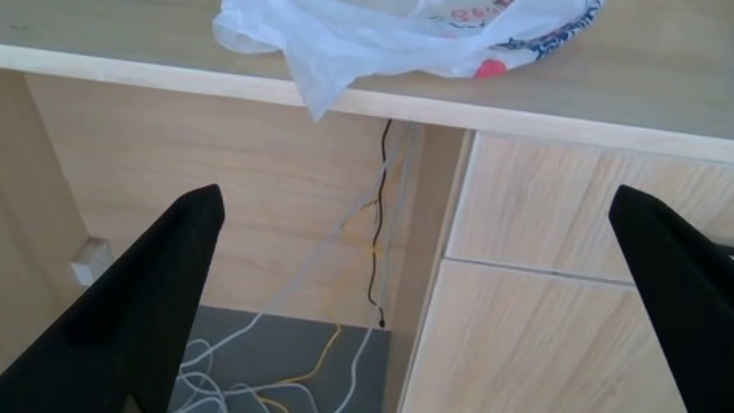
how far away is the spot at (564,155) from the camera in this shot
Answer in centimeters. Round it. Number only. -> 37
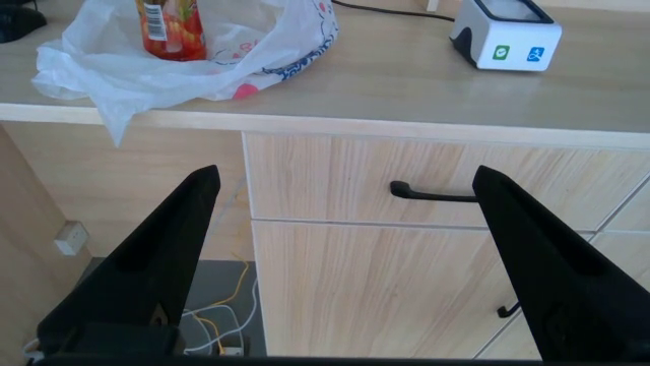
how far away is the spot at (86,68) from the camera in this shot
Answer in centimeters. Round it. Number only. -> 28
